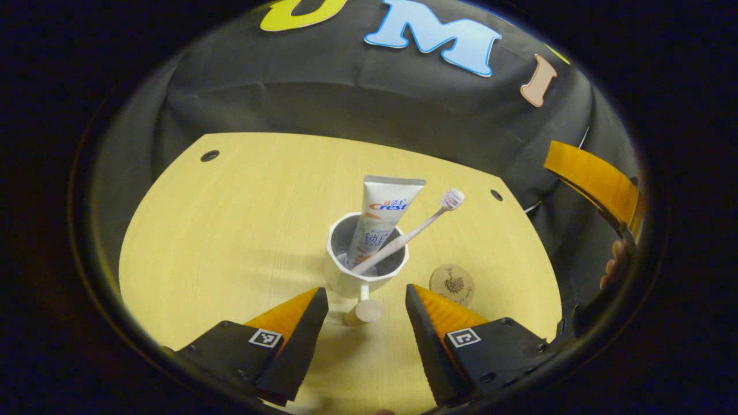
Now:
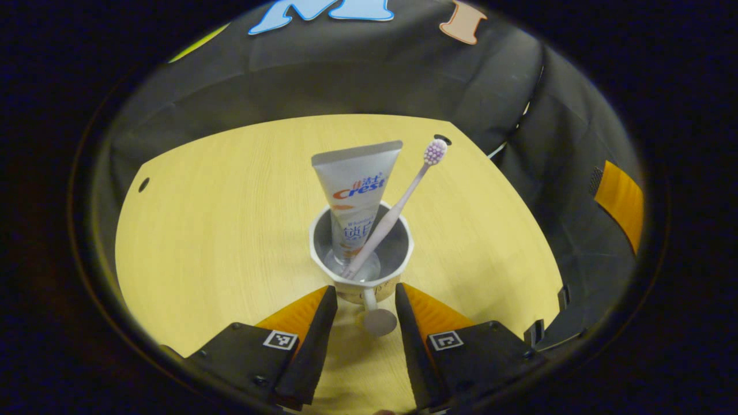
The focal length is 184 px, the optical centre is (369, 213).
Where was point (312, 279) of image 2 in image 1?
hidden
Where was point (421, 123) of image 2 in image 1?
[478, 175]
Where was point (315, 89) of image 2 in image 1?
[409, 125]
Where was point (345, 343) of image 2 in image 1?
hidden
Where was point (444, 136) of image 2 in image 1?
[492, 189]
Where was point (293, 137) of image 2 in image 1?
[389, 165]
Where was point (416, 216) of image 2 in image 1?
[482, 252]
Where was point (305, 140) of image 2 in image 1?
[400, 171]
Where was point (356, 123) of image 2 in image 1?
[435, 165]
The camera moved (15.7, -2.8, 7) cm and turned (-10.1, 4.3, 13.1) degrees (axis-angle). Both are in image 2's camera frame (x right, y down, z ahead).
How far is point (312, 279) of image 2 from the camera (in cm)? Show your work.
In image 1: hidden, so can't triangulate
Estimated depth ≈ 22.0 cm
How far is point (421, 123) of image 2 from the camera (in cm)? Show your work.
In image 1: (478, 175)
Lens distortion: too large to triangulate
Estimated depth ≈ 53.5 cm
